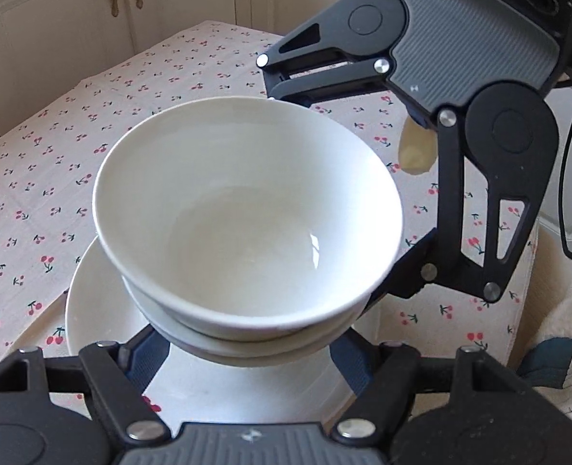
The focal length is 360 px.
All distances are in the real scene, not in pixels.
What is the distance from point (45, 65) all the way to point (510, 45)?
2.564ft

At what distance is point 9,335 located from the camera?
0.217 meters

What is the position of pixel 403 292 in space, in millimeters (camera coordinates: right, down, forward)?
(50, 25, 145)

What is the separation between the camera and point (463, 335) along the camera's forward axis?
0.238 meters

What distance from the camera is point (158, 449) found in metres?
0.052

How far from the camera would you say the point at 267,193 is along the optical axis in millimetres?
165

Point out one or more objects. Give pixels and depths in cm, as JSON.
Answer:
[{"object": "surface stand cream cabinets", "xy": [87, 28], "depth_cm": 59.2}, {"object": "white bowl", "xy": [248, 215], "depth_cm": 16.0}, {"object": "white plate", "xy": [96, 307], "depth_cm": 21.1}]

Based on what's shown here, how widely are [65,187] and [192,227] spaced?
0.832ft

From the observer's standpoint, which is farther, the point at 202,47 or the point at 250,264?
the point at 202,47

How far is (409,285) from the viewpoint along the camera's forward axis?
143 millimetres

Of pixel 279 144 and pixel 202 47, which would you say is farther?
pixel 202 47

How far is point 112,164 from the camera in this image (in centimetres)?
11.4

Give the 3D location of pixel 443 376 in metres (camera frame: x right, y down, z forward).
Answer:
(0.045, 0.040, 0.088)

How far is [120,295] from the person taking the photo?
225 millimetres

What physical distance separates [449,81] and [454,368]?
107mm

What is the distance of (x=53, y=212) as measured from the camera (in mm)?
296

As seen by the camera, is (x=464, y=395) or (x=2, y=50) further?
(x=2, y=50)

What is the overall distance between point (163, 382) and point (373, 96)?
1.305 ft
